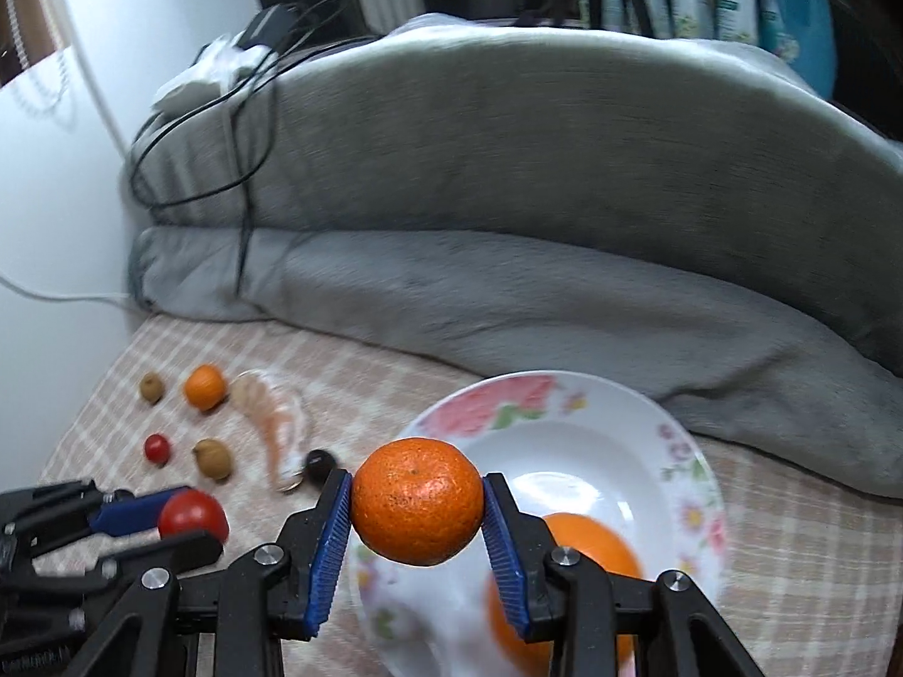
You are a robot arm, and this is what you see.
Suppose a depth sensor read the large orange near <416, 490> as exactly as far away as the peeled pomelo segment, and the reading for the peeled pomelo segment was accurate. Was the reading for the large orange near <416, 490> too low or too high?
Too high.

If the camera image is displayed rotated a half-turn, which side, right or left, would the peeled pomelo segment be on relative to the large orange near <416, 490>?
Right.

If a box is put right beside the peeled pomelo segment on its right-hand side in the picture, is it horizontally closer to the large orange near <416, 490> than the peeled pomelo segment is?
Yes.

